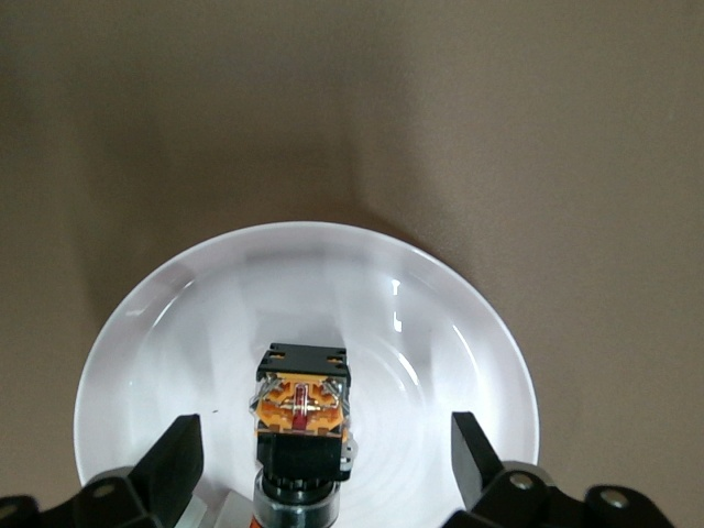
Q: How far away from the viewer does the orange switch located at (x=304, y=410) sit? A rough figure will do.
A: 16cm
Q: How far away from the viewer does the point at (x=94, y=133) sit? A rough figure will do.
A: 17cm
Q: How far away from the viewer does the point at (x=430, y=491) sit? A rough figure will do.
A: 19cm
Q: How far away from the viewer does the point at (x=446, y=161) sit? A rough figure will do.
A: 17cm
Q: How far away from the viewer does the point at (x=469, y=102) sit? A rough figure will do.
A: 16cm
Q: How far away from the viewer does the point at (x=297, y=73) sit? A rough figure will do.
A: 16cm
